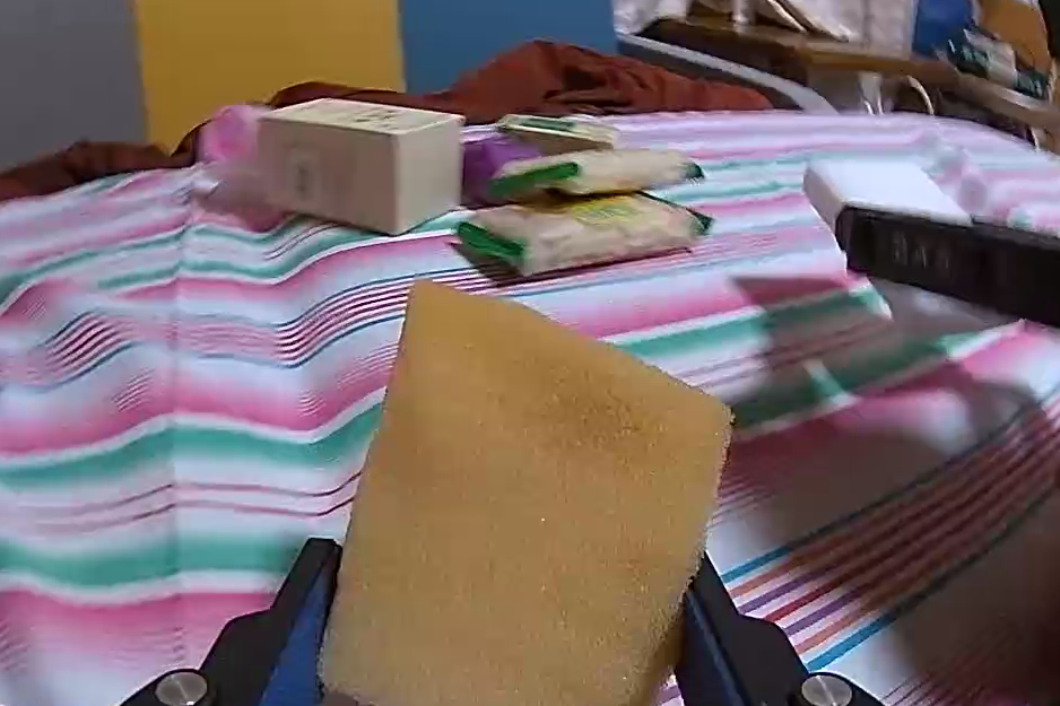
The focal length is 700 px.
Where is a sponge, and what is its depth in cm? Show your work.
Pixel: (533, 500)
Edges: (357, 489), (691, 574)
Span in pixels = √((691 - 357)² + (574 - 489)²) = 345 px
Physical span ≈ 5.5 cm
Depth = focal length × physical span / span in pixels = 700 × 5.5 / 345 = 11.2 cm
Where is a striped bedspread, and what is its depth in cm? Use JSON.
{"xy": [175, 363], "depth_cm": 22.1}
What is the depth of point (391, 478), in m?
0.105
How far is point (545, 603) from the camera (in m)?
0.100
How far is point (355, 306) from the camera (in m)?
0.263
